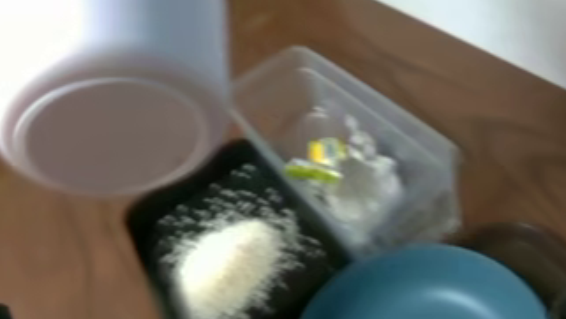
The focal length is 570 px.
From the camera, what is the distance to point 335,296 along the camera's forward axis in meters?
0.514

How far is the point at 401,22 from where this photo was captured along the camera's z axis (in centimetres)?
88.9

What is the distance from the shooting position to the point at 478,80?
727 mm

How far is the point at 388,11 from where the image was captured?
0.924 meters

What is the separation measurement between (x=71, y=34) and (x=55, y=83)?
0.039 ft

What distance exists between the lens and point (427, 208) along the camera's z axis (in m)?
0.532

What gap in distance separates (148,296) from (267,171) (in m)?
0.209

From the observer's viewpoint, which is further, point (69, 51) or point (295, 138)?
point (295, 138)

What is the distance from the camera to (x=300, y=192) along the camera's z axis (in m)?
0.540

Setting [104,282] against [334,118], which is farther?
[334,118]

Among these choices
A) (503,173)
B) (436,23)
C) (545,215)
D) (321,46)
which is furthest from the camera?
(321,46)

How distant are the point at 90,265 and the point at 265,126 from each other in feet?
0.954

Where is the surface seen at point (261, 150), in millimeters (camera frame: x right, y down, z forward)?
(-23, -10, 617)

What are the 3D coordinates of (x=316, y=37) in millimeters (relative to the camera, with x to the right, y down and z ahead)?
(56, -202, 944)

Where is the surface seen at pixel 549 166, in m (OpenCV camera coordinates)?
(0.273, 0.007, 0.590)

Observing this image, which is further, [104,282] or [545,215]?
[104,282]

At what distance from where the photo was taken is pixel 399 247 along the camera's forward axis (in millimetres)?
538

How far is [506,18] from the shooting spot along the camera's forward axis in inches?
26.80

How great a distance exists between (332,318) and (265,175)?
25.9 cm

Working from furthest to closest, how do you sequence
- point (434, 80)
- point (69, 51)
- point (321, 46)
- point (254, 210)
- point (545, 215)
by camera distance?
point (321, 46), point (434, 80), point (254, 210), point (545, 215), point (69, 51)

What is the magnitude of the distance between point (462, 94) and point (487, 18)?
0.327 feet

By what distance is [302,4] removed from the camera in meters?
1.055

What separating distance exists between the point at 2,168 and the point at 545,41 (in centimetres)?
88.2
